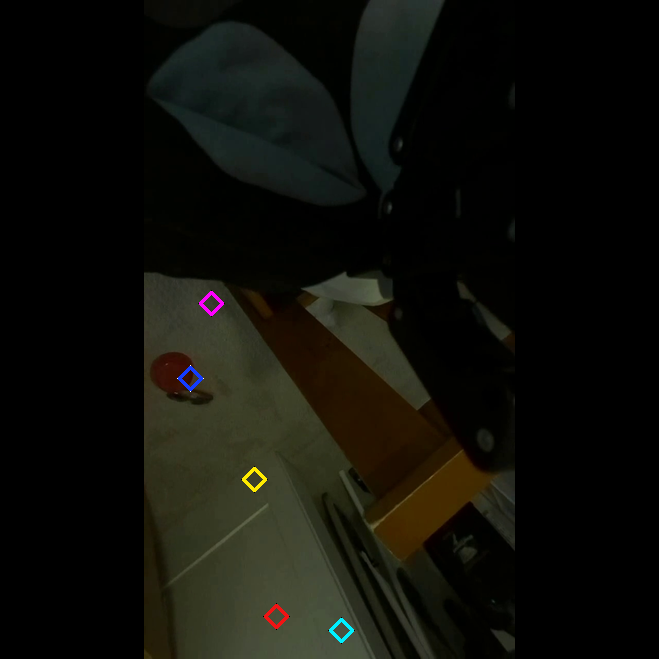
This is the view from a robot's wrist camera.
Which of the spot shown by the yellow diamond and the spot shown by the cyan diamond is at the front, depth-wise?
the spot shown by the cyan diamond
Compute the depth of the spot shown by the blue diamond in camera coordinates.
110.0 centimetres
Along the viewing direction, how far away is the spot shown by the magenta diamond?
108.2 centimetres
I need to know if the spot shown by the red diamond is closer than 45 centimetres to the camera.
nope
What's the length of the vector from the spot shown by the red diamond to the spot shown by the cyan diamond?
19.2 centimetres
